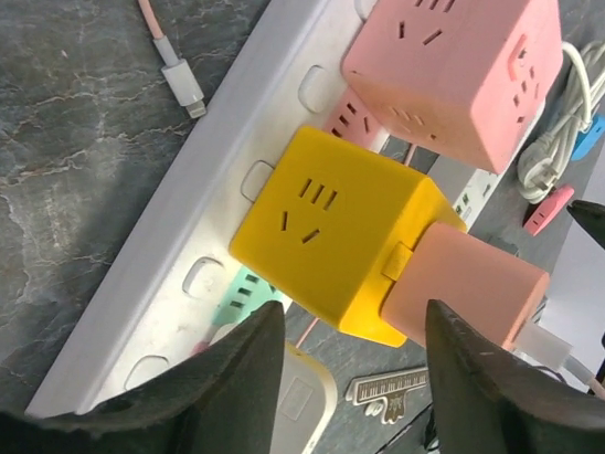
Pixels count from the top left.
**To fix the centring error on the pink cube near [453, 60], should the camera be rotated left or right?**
right

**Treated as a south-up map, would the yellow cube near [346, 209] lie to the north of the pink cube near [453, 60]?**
yes

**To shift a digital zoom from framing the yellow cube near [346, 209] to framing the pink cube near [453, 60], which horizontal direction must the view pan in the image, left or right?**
right

